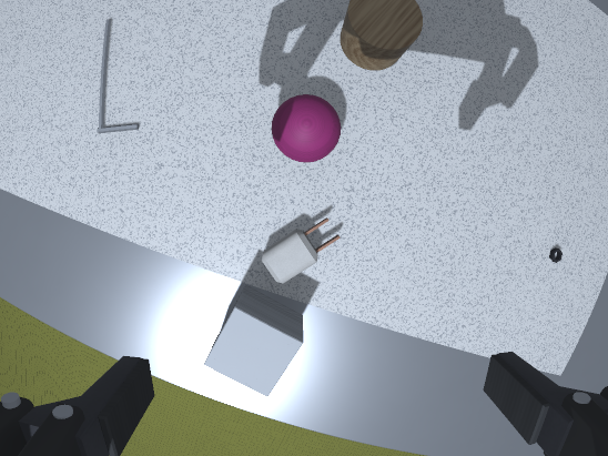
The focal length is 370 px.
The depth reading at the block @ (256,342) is 201 mm.
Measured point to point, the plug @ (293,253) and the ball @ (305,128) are 74 mm apart.
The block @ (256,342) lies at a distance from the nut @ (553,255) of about 223 mm.
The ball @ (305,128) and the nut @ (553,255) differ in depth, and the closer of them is the ball.
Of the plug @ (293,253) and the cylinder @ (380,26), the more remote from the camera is the plug.
